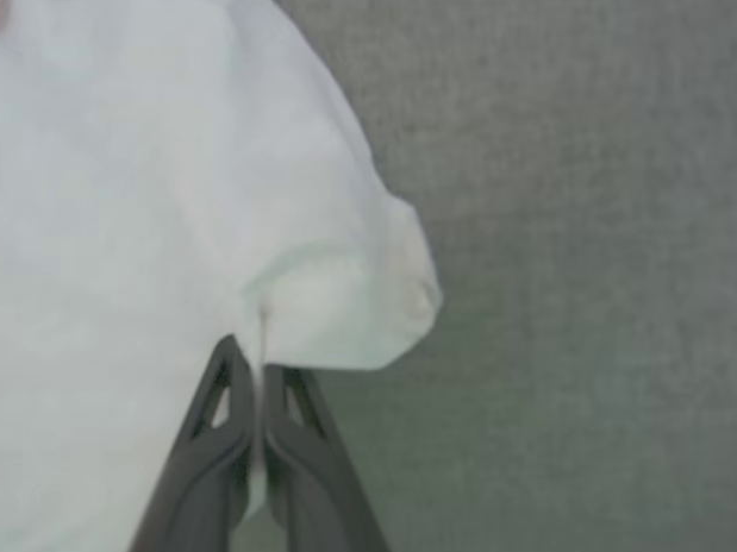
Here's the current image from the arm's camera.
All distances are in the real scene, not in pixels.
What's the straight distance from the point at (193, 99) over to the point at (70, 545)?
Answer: approximately 4.2in
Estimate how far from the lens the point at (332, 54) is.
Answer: approximately 5.2in
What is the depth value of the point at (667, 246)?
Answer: approximately 5.3in
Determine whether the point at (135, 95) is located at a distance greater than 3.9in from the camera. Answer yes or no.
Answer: yes
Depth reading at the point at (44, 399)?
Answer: approximately 5.0in
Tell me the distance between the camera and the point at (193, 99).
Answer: approximately 4.8in
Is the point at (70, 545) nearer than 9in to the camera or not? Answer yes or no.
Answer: yes
